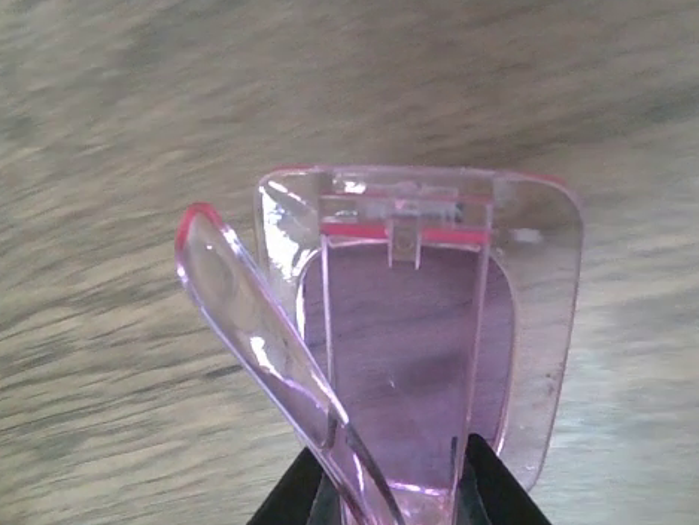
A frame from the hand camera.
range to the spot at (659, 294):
11.6 centimeters.
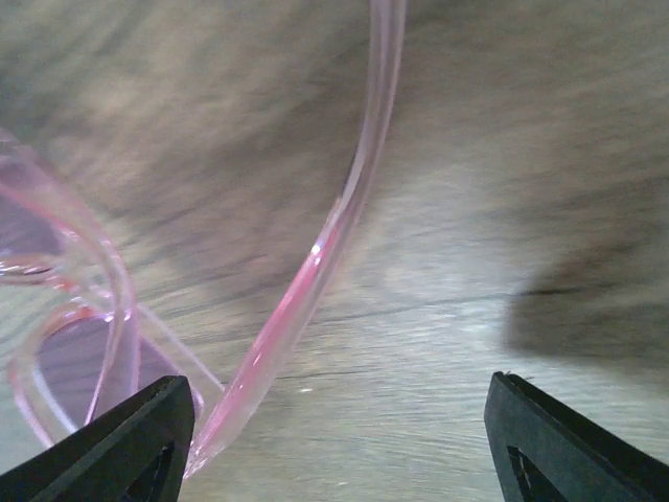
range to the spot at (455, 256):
10.0 centimeters.
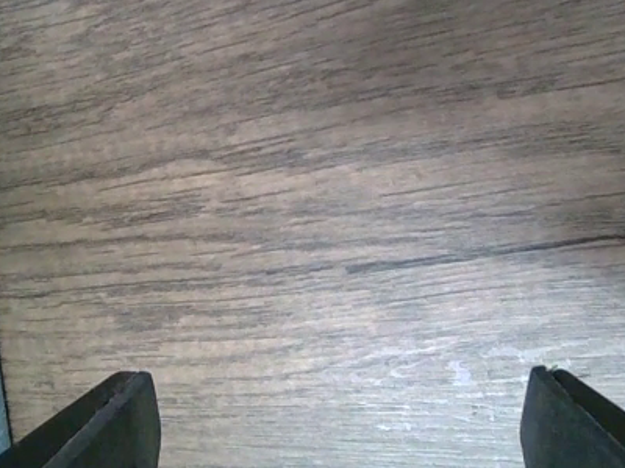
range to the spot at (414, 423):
14.5 centimeters.
